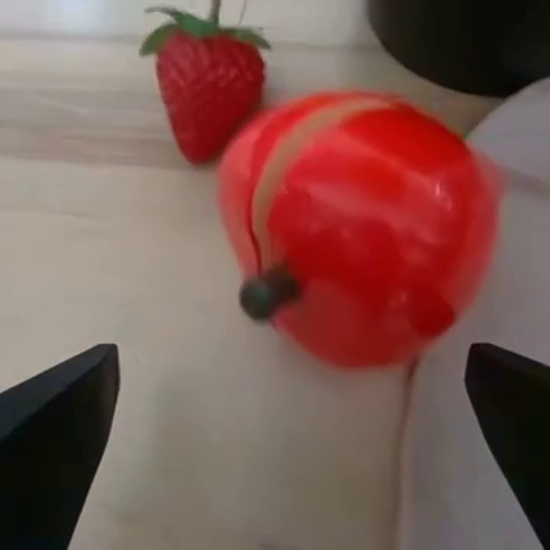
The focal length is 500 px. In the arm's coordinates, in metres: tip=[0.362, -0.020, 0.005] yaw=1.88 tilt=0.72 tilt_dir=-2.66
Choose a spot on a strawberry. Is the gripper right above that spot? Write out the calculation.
Strawberry: pixel (210, 83)
Spot straight below the gripper: (305, 363)
Error right in the image ≈ -0.023 m
Error up in the image ≈ 0.078 m
Image right, in the arm's axes = (cos(yaw), sin(yaw)) = (cos(1.88), sin(1.88)) = (-0.304, 0.953)
Image up, in the arm's axes = (-sin(yaw), cos(yaw)) = (-0.953, -0.304)
Move = error right * image right + error up * image up = -0.023 * (-0.304, 0.953) + 0.078 * (-0.953, -0.304) = (-0.067, -0.046) m
New position = tip + move = (0.362, -0.020) + (-0.067, -0.046) = (0.295, -0.066) m
Length of the move = sqrt((-0.067)^2 + (-0.046)^2) = 0.081 m
Lined up (within 0.02 m)? 0.081 >= 0.02, so no
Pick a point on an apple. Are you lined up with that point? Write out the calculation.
Apple: pixel (358, 228)
Spot straight below the gripper: (305, 363)
Error right in the image ≈ 0.012 m
Error up in the image ≈ 0.018 m
Image right, in the arm's axes = (cos(yaw), sin(yaw)) = (cos(1.88), sin(1.88)) = (-0.304, 0.953)
Image up, in the arm's axes = (-sin(yaw), cos(yaw)) = (-0.953, -0.304)
Move = error right * image right + error up * image up = 0.012 * (-0.304, 0.953) + 0.018 * (-0.953, -0.304) = (-0.021, 0.006) m
New position = tip + move = (0.362, -0.020) + (-0.021, 0.006) = (0.341, -0.014) m
Length of the move = sqrt((-0.021)^2 + 0.006^2) = 0.022 m
Lined up (within 0.02 m)? 0.022 >= 0.02, so no
